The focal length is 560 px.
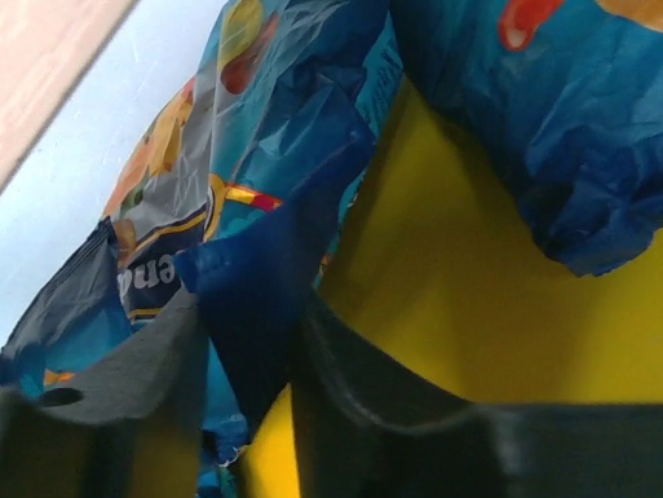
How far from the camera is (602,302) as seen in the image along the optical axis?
0.417 ft

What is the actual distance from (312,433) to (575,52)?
0.09 meters

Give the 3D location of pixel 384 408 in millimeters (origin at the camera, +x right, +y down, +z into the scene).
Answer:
(6, 20, 72)

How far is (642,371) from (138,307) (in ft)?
0.43

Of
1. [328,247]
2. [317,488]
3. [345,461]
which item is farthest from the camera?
[328,247]

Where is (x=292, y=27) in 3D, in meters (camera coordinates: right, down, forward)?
(-0.010, -0.056, 0.138)

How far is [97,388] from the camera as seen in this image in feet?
0.25

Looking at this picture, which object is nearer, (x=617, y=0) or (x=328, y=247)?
(x=617, y=0)

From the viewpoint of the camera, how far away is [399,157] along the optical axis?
0.614 ft

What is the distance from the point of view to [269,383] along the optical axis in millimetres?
124

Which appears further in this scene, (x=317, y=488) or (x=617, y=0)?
(x=617, y=0)

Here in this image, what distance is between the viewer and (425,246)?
0.17 m

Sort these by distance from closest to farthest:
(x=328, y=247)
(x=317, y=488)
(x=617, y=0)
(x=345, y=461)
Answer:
(x=345, y=461) < (x=317, y=488) < (x=617, y=0) < (x=328, y=247)

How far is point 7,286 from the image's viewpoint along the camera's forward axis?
1.782 feet

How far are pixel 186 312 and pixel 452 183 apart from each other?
0.299 feet

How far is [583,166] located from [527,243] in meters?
0.04

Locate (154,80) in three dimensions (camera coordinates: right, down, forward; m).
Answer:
(-0.200, -0.190, 0.602)

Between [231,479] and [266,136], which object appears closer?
[266,136]

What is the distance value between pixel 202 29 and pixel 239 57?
0.53m

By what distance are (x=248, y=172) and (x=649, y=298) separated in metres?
0.09

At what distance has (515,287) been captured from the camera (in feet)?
0.47

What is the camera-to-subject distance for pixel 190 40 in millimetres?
620

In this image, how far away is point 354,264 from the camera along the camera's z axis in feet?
0.60
